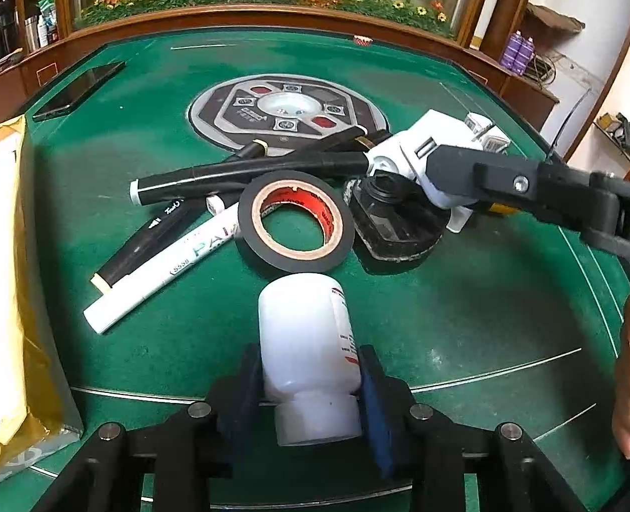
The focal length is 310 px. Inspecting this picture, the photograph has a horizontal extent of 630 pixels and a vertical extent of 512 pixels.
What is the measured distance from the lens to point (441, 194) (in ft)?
0.37

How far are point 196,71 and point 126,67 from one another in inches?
5.44

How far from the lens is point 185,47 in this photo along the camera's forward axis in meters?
0.40

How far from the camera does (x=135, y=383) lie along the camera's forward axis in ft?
0.36

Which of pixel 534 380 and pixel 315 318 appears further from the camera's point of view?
pixel 534 380

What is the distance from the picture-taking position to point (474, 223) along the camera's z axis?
209 millimetres

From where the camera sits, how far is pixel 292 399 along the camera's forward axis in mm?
90

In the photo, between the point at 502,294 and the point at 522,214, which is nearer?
the point at 502,294

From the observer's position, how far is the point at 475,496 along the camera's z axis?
0.09 metres

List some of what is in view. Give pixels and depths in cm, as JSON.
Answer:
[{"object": "black holder", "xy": [387, 221], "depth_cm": 16.2}, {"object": "green table", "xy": [463, 318], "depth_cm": 15.6}, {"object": "white plastic bottle", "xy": [304, 341], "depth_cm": 9.9}, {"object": "white paint pen", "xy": [161, 273], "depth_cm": 13.1}, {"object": "black tape roll", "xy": [294, 221], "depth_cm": 17.8}]

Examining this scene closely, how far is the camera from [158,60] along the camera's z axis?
351 mm

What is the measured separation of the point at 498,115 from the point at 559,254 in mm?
315

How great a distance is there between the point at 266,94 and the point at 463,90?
37.3 centimetres

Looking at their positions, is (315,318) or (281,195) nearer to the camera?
(315,318)

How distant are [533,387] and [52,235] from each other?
311mm

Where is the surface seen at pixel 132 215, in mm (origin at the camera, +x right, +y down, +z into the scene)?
(-112, -26, 164)

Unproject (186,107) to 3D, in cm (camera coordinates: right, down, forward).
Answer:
(-12.2, -14.5, 25.4)

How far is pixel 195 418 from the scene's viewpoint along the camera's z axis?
6.7 centimetres
